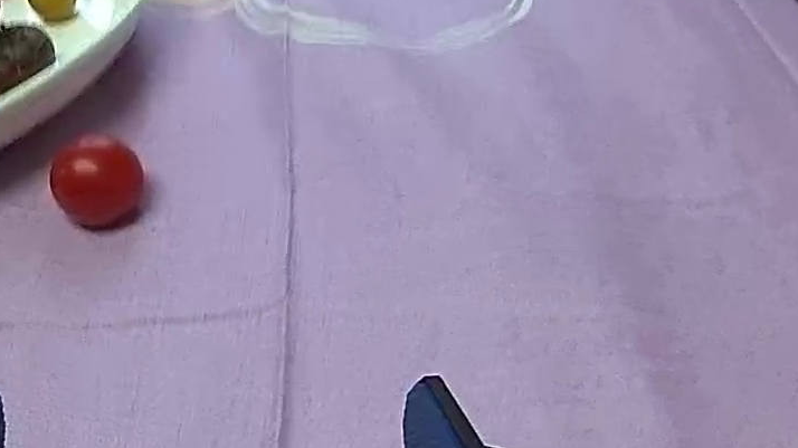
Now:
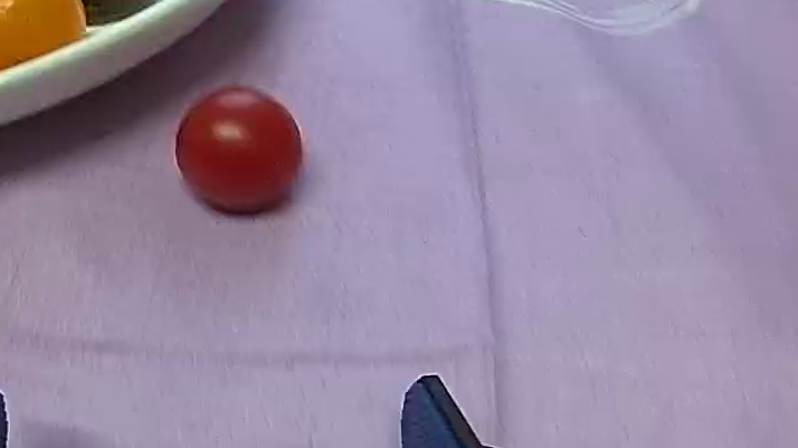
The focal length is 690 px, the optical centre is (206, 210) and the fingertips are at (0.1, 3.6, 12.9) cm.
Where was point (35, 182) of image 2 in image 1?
out of view
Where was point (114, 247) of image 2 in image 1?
[9, 260]
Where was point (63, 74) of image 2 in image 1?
out of view
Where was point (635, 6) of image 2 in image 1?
[458, 26]
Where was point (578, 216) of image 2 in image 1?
[371, 200]
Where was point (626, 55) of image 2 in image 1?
[438, 69]
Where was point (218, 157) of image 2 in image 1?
[78, 187]
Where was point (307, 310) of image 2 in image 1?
[145, 289]
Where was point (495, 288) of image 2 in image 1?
[294, 261]
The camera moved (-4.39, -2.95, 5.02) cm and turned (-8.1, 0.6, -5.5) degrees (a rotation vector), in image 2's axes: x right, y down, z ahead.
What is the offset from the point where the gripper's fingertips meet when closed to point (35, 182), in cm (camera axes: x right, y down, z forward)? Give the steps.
Same point in image 1: out of view, so can't triangulate
Depth by eye ≈ 18.1 cm
Right of the camera = (x - centre x) * depth / focal length = (35 - 206) * 18.1 / 690 = -4.5 cm
Down from the camera = (y - centre y) * depth / focal length = (182 - 210) * 18.1 / 690 = -0.7 cm
Offset = (right, down, depth) - fingertips = (-4.5, -0.7, 18.1) - (0.1, 3.6, 12.9) = (-4.6, -4.3, 5.2) cm
If I closed now, would that point be between the fingertips? no
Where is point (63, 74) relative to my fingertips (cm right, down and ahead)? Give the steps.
Same point in image 1: out of view, so can't triangulate
Depth by eye ≈ 16.2 cm
Right of the camera ≈ -3.5 cm
Down from the camera ≈ -3.3 cm
Offset = (right, down, depth) - fingertips = (-3.5, -3.3, 16.2) - (0.1, 3.6, 12.9) = (-3.6, -6.9, 3.3) cm
If I closed now, would that point be between the fingertips? no
